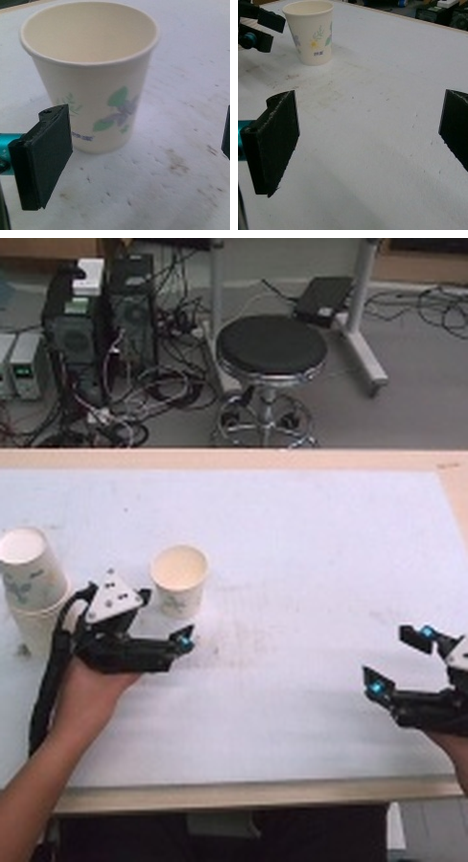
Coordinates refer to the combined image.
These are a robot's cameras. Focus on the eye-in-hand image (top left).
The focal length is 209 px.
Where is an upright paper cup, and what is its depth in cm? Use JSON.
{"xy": [90, 72], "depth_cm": 8.8}
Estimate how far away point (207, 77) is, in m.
0.220
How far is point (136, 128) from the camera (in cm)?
16.7
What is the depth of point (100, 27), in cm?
13.9
